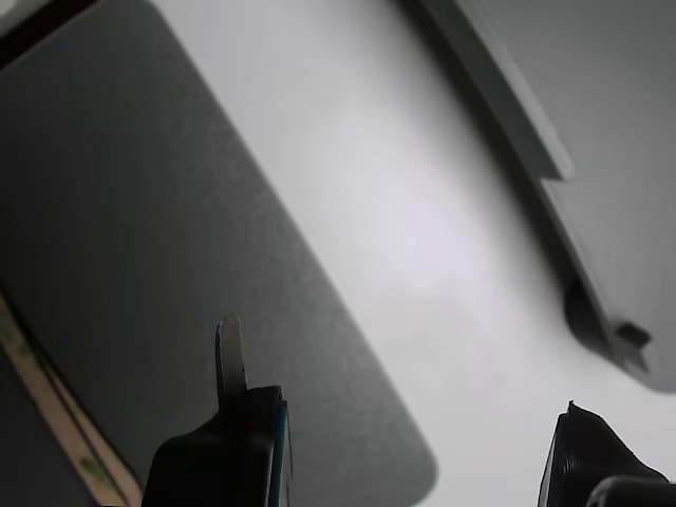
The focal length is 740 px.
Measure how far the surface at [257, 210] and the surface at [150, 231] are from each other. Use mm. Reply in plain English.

The distance separating the surface at [257, 210] and the surface at [150, 231] is roughly 41 mm.

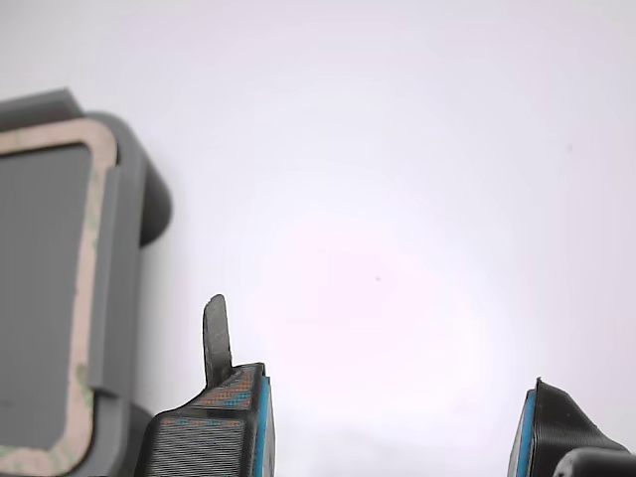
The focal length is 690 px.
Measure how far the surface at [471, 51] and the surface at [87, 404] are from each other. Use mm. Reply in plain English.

The distance separating the surface at [471, 51] and the surface at [87, 404] is roughly 257 mm.

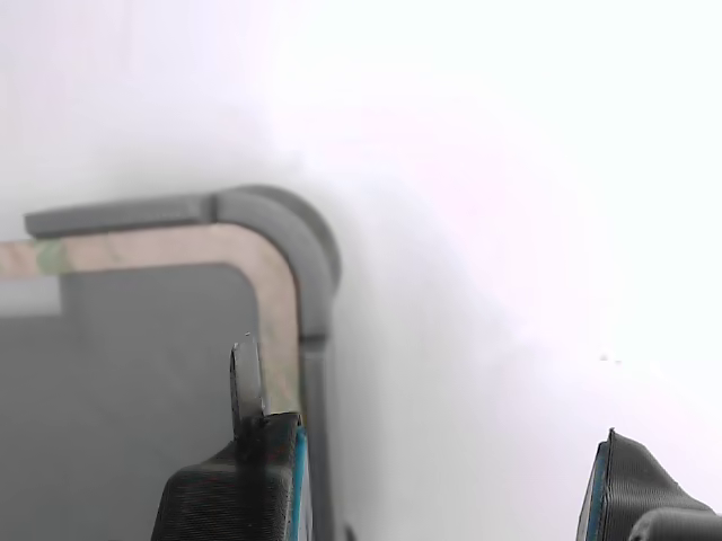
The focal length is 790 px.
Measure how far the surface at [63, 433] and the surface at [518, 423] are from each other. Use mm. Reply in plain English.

The distance separating the surface at [63, 433] and the surface at [518, 423] is roughly 166 mm.

